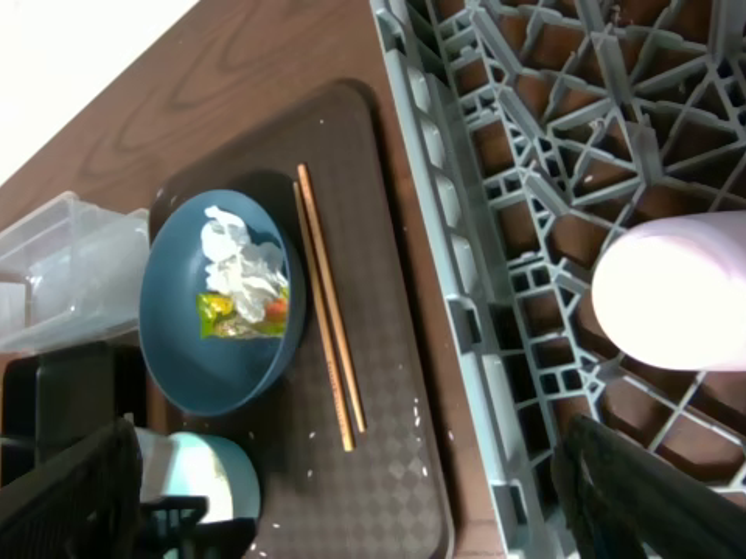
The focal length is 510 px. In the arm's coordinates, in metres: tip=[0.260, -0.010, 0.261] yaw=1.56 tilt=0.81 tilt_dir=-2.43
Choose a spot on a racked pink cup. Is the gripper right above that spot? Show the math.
Racked pink cup: at (715, 288)
Spot straight below the gripper: (584, 386)
Error right in the picture ≈ 0.065 m
Error up in the picture ≈ 0.043 m
Picture right, in the arm's axes = (cos(yaw), sin(yaw)) = (cos(1.56), sin(1.56)) = (0.011, 1.000)
Picture up, in the arm's axes = (-sin(yaw), cos(yaw)) = (-1.000, 0.011)
Move = error right × picture right + error up × picture up = 0.065 × (0.011, 1.000) + 0.043 × (-1.000, 0.011) = (-0.042, 0.065) m
New position = tip + move = (0.260, -0.010) + (-0.042, 0.065) = (0.218, 0.055) m
Distance to move = √((-0.042)² + 0.065²) = 0.077 m
Lined up (within 0.02 m)? 0.077 ≥ 0.02, so no
